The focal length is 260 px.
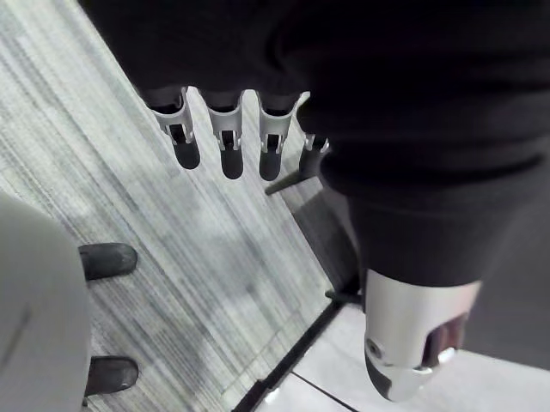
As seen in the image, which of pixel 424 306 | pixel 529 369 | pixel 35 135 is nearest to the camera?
pixel 424 306

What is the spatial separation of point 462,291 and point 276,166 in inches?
5.50

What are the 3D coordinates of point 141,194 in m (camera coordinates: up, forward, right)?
(0.044, 0.579, -0.312)

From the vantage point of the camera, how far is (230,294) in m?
0.675

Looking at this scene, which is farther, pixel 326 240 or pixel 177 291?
pixel 326 240

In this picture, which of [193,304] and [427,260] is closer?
[427,260]

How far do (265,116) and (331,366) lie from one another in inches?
25.74

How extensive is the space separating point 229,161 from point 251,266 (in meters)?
0.568

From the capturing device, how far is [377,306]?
0.081 m

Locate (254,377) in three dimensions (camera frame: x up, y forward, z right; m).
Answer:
(-0.438, 0.695, -0.070)

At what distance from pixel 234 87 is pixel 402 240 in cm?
6.2

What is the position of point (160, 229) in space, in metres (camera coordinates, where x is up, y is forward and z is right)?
(-0.035, 0.591, -0.276)

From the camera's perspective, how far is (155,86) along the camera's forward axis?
79mm

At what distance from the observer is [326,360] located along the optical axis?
64.1 centimetres

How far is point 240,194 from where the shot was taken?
708mm

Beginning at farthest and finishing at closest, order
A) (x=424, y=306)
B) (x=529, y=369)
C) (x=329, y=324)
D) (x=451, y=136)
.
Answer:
(x=329, y=324) > (x=529, y=369) > (x=424, y=306) > (x=451, y=136)

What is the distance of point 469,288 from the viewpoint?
65mm

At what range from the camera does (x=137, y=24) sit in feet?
0.192

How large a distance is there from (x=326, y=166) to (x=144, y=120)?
655mm

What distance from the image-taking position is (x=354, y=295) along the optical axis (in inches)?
30.96

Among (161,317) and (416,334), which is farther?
(161,317)

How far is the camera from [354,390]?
53.3cm

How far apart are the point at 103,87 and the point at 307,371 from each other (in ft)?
2.654
